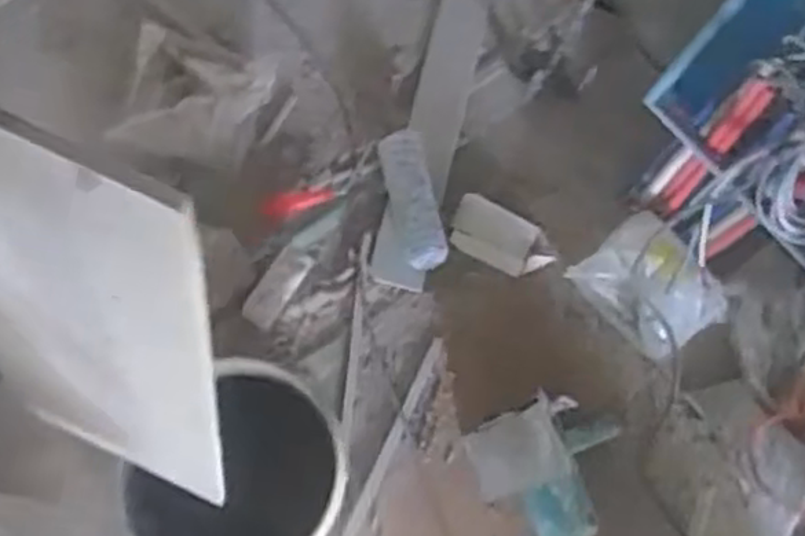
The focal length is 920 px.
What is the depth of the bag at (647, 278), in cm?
139.6
